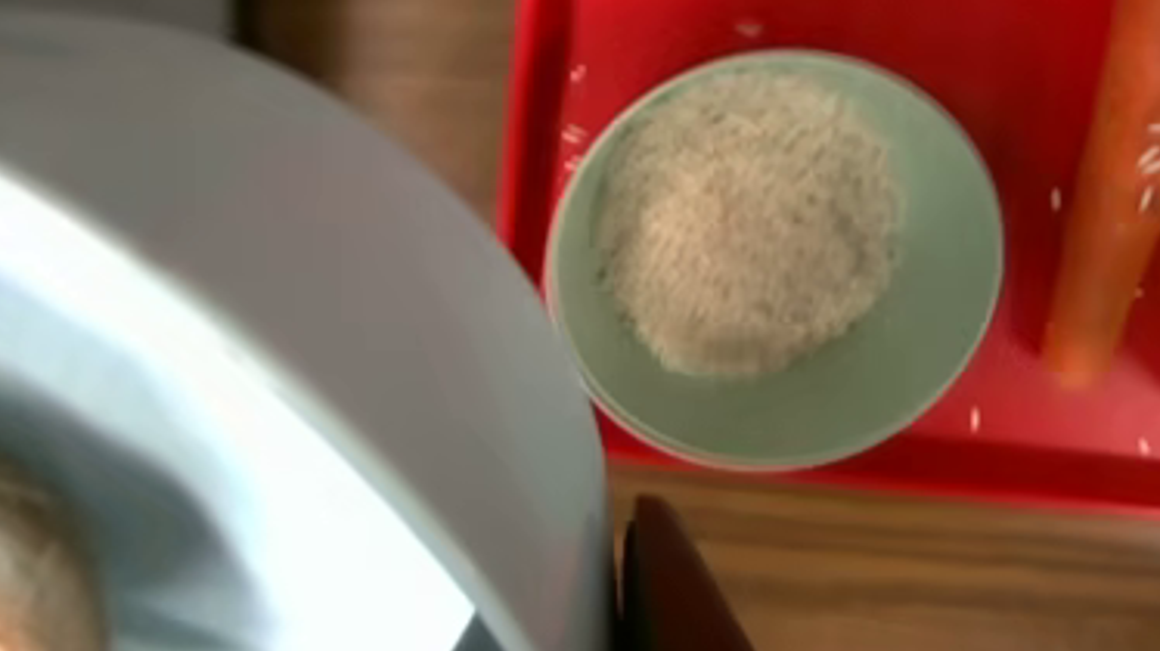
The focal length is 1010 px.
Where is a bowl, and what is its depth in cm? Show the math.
Pixel: (804, 416)
Endpoints: (688, 72), (868, 446)
Apparent size = sqrt((868 - 688)^2 + (446 - 72)^2) = 415 px
Real size ≈ 11.8 cm
Distance = focal length * real size / apparent size = 1010 * 11.8 / 415 = 28.7 cm
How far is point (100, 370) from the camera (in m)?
0.12
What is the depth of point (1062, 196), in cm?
30.5
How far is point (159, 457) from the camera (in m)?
0.12
